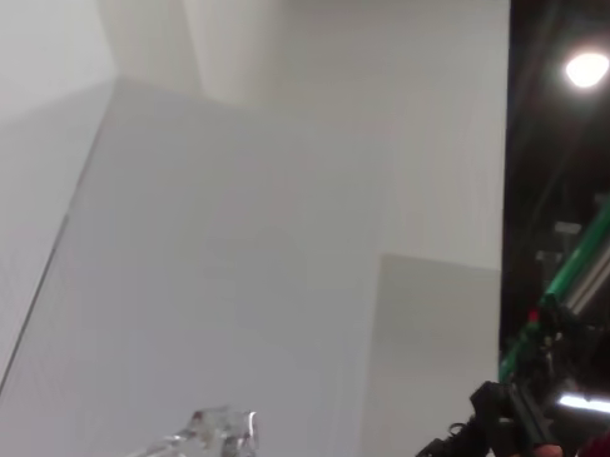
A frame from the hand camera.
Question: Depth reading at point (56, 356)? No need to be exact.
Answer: Depth: 82cm.

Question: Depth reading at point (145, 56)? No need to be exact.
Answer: Depth: 117cm.

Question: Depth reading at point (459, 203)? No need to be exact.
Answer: Depth: 221cm.

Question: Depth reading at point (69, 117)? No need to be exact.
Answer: Depth: 90cm.

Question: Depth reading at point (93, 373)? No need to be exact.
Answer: Depth: 82cm.

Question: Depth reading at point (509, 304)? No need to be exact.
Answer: Depth: 582cm.

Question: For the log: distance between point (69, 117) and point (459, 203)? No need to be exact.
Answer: Approximately 150cm.

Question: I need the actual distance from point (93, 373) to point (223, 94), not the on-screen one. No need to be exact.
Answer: It's about 101cm.

